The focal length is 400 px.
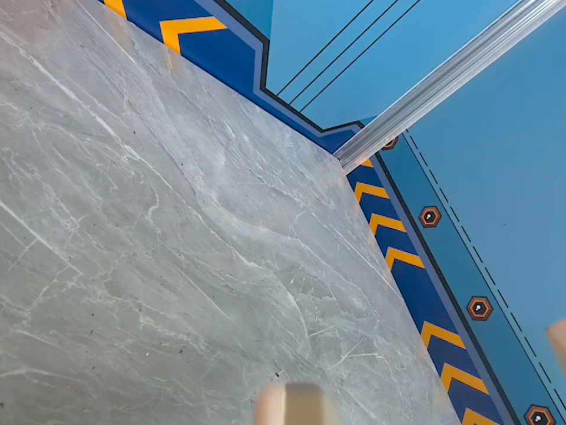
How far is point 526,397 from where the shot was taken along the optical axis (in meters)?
0.64

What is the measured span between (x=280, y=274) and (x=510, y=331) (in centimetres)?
49.4

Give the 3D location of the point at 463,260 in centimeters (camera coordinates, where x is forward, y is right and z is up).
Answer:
(74.8, 35.6, -9.0)

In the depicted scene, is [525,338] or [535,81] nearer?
[525,338]

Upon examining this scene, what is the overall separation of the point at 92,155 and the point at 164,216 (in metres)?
0.07

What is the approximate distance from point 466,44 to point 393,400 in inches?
25.76

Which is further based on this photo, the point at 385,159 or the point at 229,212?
the point at 385,159

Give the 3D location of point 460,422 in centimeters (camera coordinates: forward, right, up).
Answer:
(62.8, 30.3, -33.6)

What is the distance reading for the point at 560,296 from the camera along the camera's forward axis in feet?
2.10

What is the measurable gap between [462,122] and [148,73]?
617 mm

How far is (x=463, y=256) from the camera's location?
75.0 cm

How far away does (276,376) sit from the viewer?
1.152 feet

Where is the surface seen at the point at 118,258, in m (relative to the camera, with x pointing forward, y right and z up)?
(0.295, -0.119, -0.033)

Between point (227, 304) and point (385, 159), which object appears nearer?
point (227, 304)

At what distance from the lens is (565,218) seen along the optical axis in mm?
660

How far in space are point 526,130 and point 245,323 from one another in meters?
0.66

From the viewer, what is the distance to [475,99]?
2.610 feet

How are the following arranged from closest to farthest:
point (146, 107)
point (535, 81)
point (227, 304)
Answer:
point (227, 304), point (146, 107), point (535, 81)

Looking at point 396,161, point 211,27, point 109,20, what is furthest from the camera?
point 396,161

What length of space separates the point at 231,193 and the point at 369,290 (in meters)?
0.29

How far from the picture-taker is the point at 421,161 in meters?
0.84

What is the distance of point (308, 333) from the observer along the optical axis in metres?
0.43

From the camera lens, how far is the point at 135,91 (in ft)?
1.40
